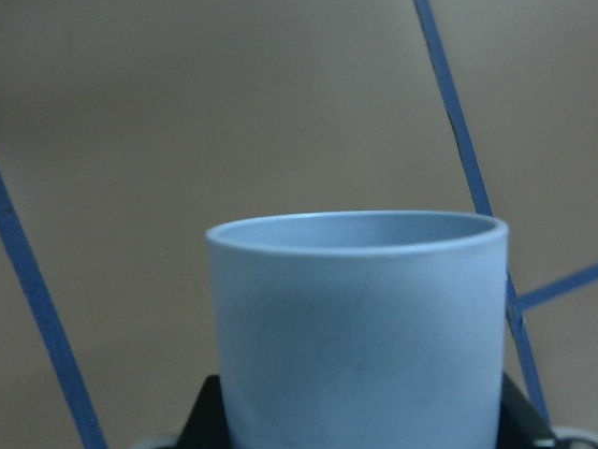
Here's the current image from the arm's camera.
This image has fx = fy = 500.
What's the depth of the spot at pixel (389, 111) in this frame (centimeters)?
Around 27.4 cm.
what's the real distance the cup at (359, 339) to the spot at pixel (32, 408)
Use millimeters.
roughly 201 mm
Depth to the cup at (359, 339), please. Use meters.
Roughly 0.117 m from the viewpoint.
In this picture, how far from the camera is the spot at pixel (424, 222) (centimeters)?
Roughly 18.8 cm.
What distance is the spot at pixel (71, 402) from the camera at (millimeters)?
Roughly 248 mm.
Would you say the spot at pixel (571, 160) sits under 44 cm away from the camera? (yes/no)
Yes.
